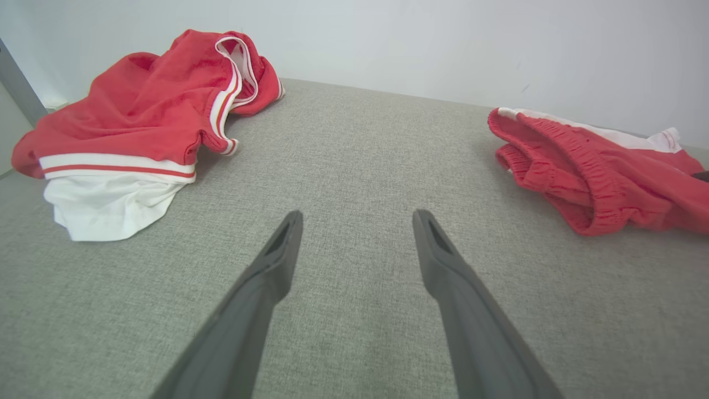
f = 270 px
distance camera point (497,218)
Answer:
approx. 20.7 centimeters
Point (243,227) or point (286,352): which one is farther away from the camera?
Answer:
point (243,227)
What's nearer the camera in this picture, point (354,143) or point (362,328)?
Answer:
point (362,328)
